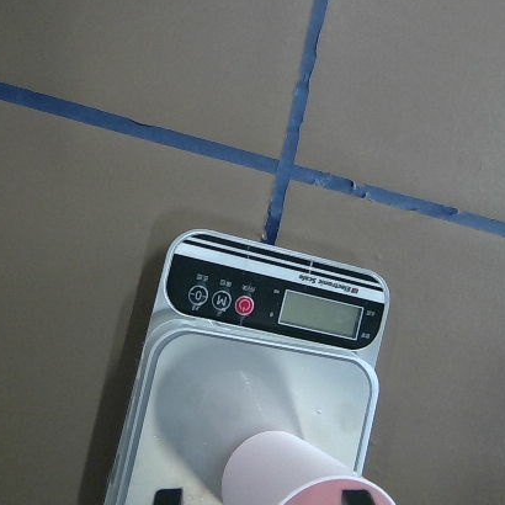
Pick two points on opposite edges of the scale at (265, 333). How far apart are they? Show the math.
Real size ≈ 14.7 cm
Edges: (140, 363), (372, 421)
Size in pixels = √((372 − 140)² + (421 − 363)²) = 239 px
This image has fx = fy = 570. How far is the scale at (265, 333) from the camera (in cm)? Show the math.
Depth = focal length × real size ÷ size in pixels = 570 × 14.7 ÷ 239 = 35.1 cm
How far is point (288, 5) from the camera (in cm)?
36.9
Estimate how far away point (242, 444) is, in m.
0.327
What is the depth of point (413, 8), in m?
0.391
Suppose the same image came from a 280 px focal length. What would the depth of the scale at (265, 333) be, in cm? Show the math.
Depth = focal length × real size ÷ size in pixels = 280 × 14.7 ÷ 239 = 17.2 cm
